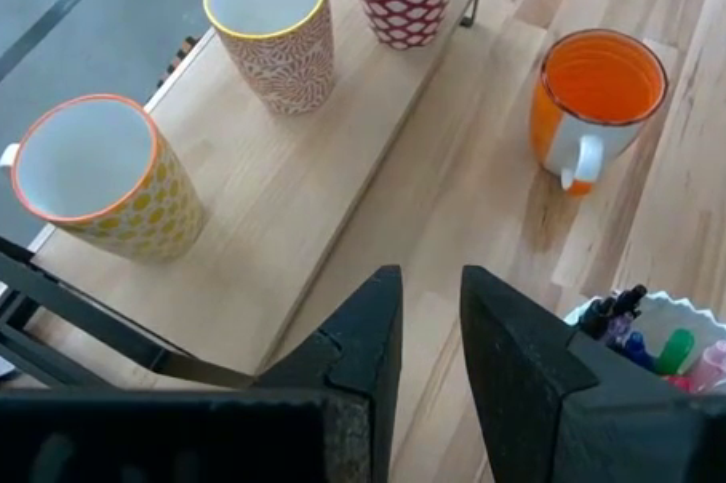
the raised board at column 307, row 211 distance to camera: 39.6 cm
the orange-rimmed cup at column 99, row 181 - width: 8.1 cm
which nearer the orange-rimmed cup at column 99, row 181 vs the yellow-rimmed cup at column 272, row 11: the orange-rimmed cup
